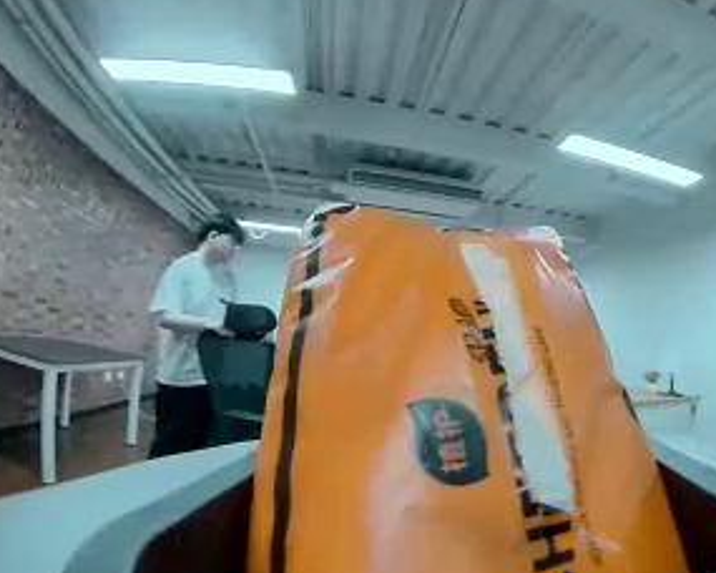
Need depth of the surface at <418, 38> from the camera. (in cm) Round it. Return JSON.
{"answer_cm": 210}

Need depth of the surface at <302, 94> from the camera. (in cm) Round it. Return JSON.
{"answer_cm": 285}

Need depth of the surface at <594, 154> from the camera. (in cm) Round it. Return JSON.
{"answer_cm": 197}

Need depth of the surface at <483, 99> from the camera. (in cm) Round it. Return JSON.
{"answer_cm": 257}

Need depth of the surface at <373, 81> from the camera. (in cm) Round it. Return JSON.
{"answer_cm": 262}

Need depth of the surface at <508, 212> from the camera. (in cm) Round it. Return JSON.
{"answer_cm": 459}

